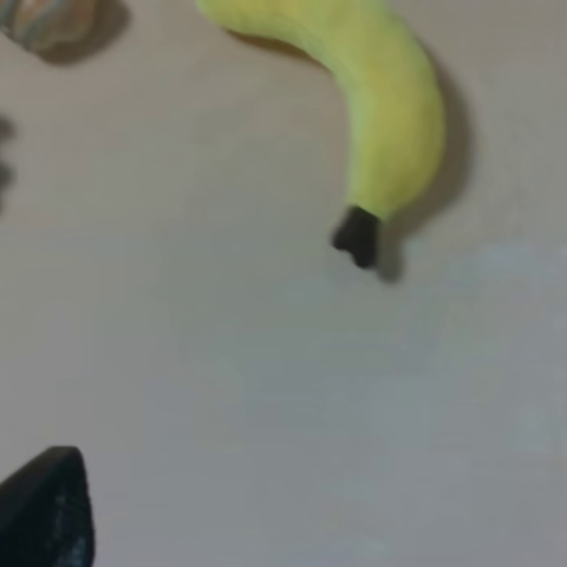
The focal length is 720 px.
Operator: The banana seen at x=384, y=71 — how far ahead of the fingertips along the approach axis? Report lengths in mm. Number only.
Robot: 272
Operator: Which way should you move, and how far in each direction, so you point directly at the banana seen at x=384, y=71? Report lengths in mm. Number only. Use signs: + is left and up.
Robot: (-37, 33)
